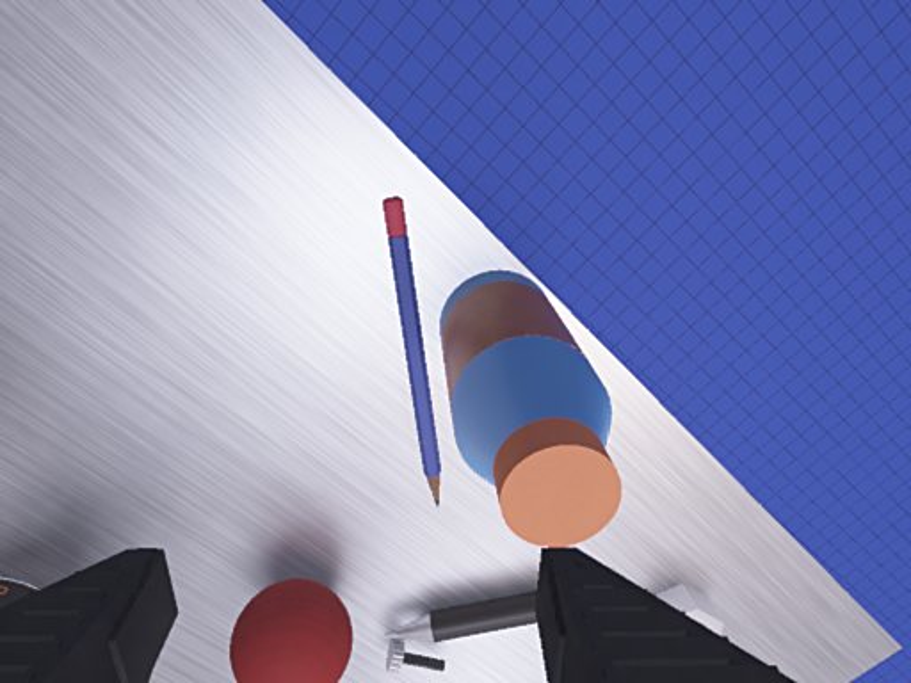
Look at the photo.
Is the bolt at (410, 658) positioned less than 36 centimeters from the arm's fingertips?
Yes.
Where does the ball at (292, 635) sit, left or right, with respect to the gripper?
Left.
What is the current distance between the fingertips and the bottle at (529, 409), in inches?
2.7 inches.
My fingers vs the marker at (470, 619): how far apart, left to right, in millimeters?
28 millimeters to the right.
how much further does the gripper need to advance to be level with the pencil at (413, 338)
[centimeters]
14.4 centimeters.
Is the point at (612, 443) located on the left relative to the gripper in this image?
No.
